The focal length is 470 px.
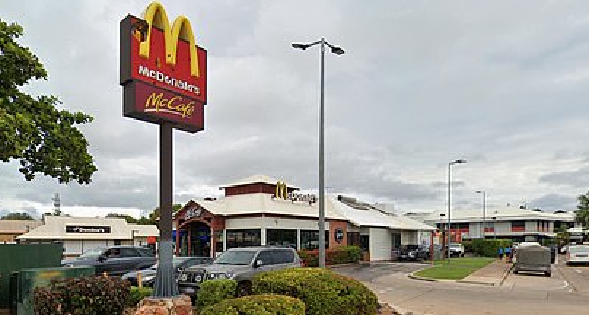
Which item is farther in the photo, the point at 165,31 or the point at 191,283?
the point at 191,283

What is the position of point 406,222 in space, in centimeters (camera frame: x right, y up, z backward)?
(1192, -699, -5063)

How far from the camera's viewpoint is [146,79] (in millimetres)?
8400

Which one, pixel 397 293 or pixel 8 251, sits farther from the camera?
pixel 397 293

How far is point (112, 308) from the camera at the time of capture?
8.59 meters

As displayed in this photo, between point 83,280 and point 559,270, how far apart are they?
110 ft

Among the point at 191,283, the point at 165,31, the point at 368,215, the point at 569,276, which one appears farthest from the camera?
the point at 368,215

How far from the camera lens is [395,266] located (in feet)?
113

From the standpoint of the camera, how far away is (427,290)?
19.7m

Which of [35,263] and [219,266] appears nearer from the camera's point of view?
[35,263]

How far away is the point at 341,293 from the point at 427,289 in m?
11.9

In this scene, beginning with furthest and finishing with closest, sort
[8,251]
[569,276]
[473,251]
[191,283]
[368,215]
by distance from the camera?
[473,251], [368,215], [569,276], [191,283], [8,251]

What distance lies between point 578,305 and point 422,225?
3718 centimetres

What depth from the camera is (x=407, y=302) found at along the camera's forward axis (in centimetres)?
1612

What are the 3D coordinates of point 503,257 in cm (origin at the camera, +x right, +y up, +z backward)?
(2135, -1025, -4849)

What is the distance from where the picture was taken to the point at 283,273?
10.0m

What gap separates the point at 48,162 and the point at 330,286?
25.1 feet

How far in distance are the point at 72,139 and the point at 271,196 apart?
22.9 metres

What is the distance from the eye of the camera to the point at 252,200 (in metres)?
32.5

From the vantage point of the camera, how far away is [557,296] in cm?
1830

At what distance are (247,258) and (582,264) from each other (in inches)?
1298

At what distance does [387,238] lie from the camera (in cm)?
4457

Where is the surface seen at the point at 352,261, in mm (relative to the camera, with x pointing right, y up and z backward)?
(4362, -7972, -35792)
